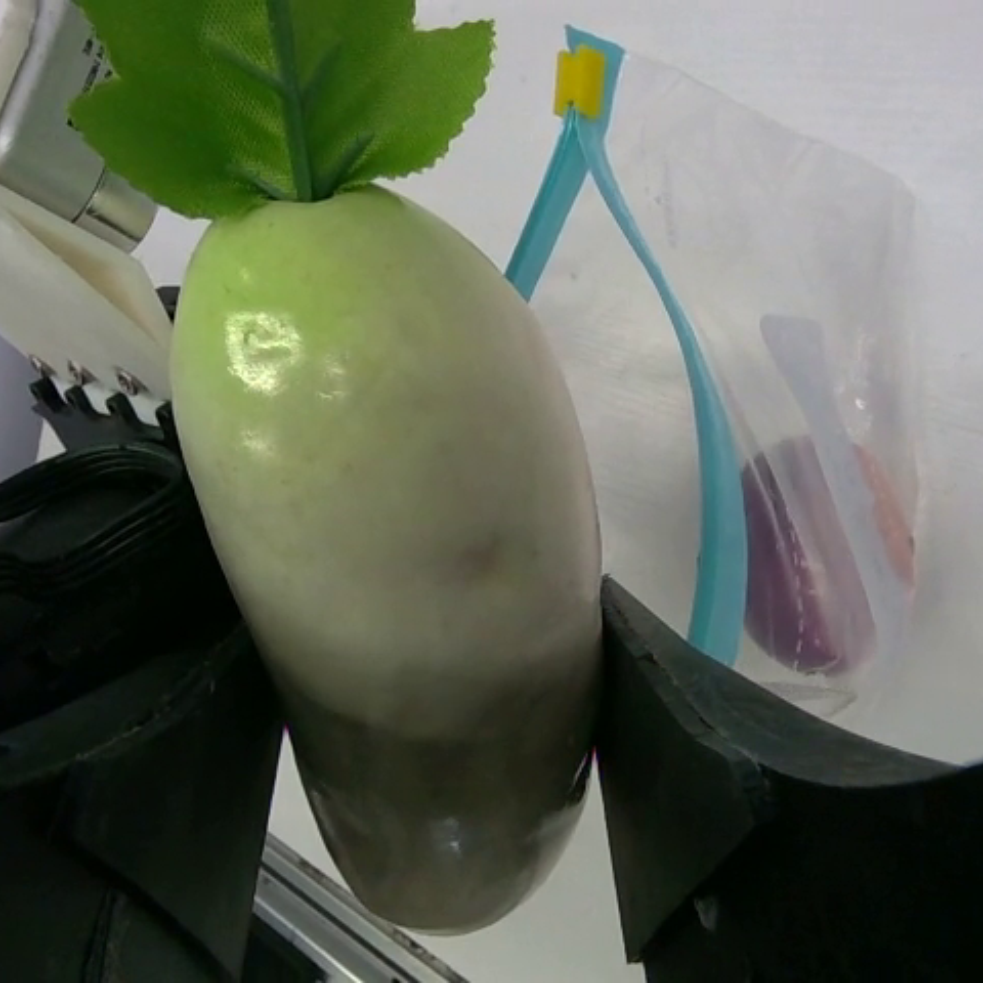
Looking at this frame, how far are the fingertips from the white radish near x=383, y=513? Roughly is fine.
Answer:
2in.
